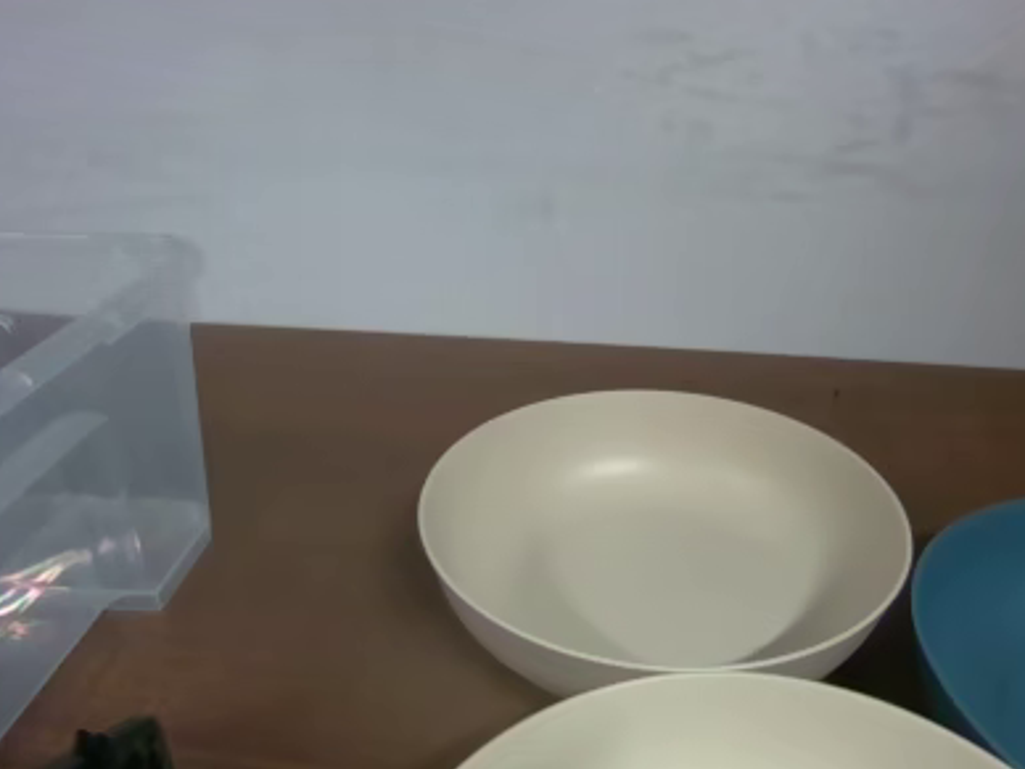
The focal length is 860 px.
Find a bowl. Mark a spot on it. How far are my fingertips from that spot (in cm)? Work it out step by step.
Where the fingertips would meet: at (584, 763), depth ≈ 9.5 cm
Bowl: at (661, 532), depth ≈ 42.0 cm
Ahead = object depth - fingertip depth = 42.0 - 9.5 = 32.5 cm
Right of the fingertips ≈ 3.7 cm
Down from the fingertips ≈ 0.6 cm
Total distance = sqrt(ahead^2 + right^2 + down^2) = sqrt(32.5^2 + 3.7^2 + 0.6^2) = 32.7 cm
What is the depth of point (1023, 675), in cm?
34.2
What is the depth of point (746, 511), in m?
0.438
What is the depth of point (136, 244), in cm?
35.8
